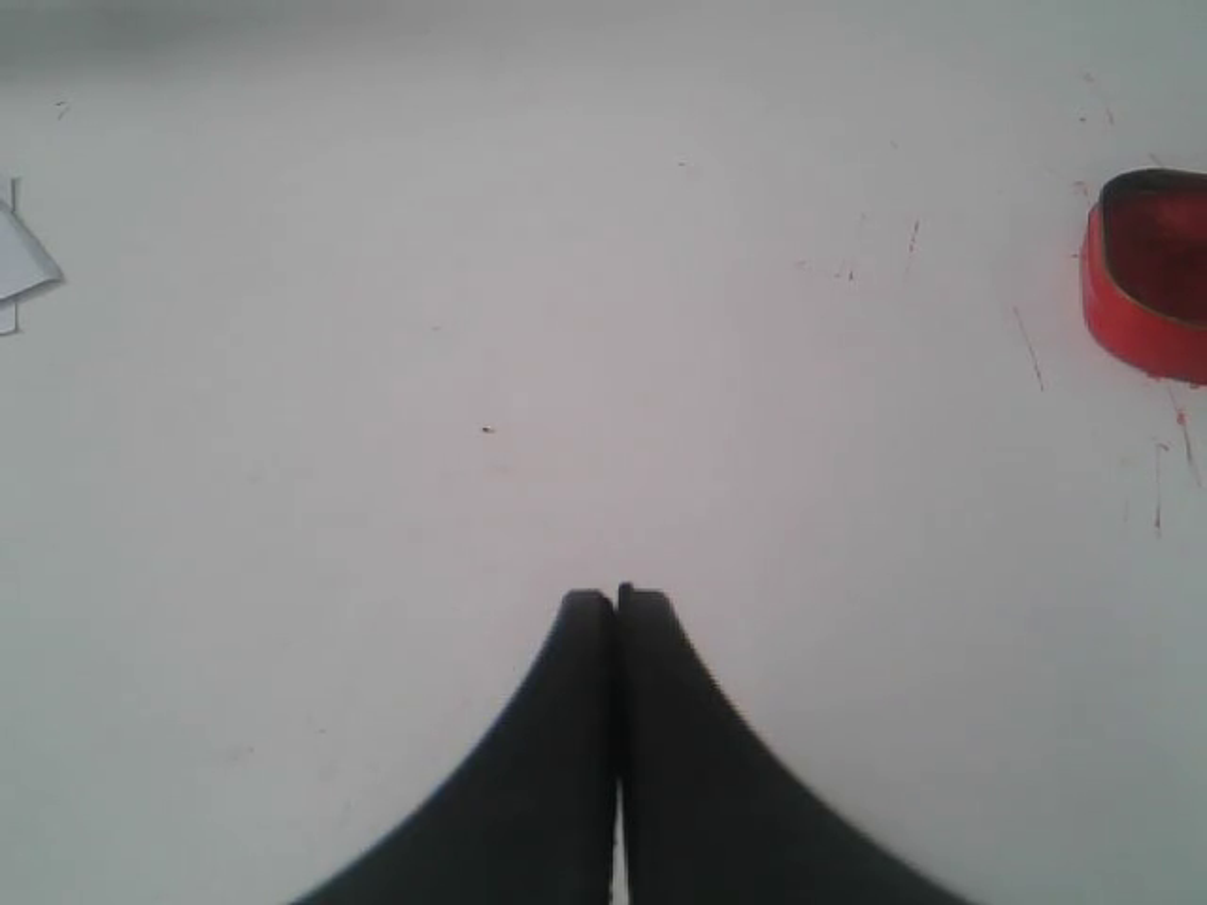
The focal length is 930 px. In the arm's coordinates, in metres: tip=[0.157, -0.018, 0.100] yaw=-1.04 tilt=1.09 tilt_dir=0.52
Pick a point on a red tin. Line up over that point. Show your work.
Red tin: at (1151, 274)
Spot straight below the gripper: (602, 890)
Error right in the picture ~ 0.188 m
Error up in the picture ~ 0.192 m
Picture right, in the arm's axes = (cos(yaw), sin(yaw)) = (cos(-1.04), sin(-1.04)) = (0.506, -0.862)
Picture up, in the arm's axes = (-sin(yaw), cos(yaw)) = (0.862, 0.506)
Move = error right * picture right + error up * picture up = 0.188 * (0.506, -0.862) + 0.192 * (0.862, 0.506) = (0.261, -0.065) m
Target = tip + move = (0.157, -0.018) + (0.261, -0.065) = (0.418, -0.083) m
Distance to move = sqrt(0.261**2 + (-0.065)**2) = 0.269 m
Lined up already (within 0.02 m)? 0.269 >= 0.02, so no
